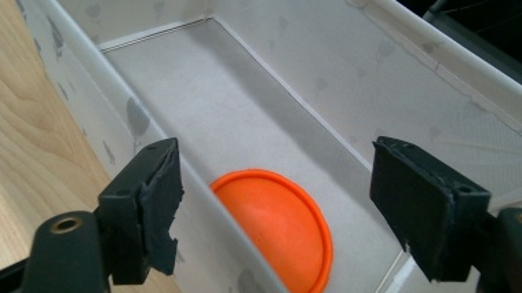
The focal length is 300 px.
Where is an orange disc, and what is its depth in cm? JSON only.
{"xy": [277, 229], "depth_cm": 32.1}
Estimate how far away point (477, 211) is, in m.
0.067
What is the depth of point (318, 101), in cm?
42.2
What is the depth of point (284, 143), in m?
0.393
